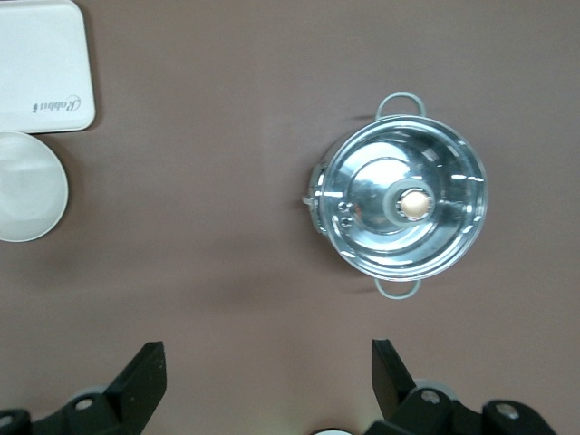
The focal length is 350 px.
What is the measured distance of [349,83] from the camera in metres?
0.61

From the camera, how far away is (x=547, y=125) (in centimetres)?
61.5

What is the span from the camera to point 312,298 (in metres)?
0.66

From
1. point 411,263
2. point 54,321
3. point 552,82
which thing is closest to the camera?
point 411,263

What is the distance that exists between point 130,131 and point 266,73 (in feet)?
0.87

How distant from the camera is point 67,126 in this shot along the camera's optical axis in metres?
0.63

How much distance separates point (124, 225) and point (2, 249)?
24.4cm

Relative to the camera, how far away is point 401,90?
0.61m

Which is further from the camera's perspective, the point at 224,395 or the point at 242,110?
the point at 224,395

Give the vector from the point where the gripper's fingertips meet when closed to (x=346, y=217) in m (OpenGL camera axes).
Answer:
(0.093, 0.061, -0.368)

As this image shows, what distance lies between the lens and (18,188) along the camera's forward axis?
643 mm

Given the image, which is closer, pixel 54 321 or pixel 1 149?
pixel 1 149

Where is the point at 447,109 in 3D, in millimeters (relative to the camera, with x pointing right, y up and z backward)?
(273, 194, -615)

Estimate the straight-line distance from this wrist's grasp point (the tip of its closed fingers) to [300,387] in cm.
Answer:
58.7

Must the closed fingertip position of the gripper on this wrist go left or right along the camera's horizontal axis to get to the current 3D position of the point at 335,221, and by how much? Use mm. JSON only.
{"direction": "right", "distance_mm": 76}

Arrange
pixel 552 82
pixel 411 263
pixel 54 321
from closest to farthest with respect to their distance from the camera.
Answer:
pixel 411 263 → pixel 552 82 → pixel 54 321

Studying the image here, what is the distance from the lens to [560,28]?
1.951 ft

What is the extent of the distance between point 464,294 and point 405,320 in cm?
12.0

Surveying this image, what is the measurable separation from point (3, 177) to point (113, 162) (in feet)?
0.68

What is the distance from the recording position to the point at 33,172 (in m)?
0.64

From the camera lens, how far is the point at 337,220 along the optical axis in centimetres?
53.0

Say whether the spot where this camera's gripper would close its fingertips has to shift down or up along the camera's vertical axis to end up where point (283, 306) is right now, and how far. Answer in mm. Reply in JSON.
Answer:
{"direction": "down", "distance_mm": 107}

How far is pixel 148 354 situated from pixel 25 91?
702mm

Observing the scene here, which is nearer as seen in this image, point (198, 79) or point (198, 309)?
point (198, 79)

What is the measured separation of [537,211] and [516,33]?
0.32 meters

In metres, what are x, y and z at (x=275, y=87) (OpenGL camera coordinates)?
(-0.029, 0.231, -0.616)

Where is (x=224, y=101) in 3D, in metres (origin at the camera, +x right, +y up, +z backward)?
(-0.120, 0.209, -0.620)
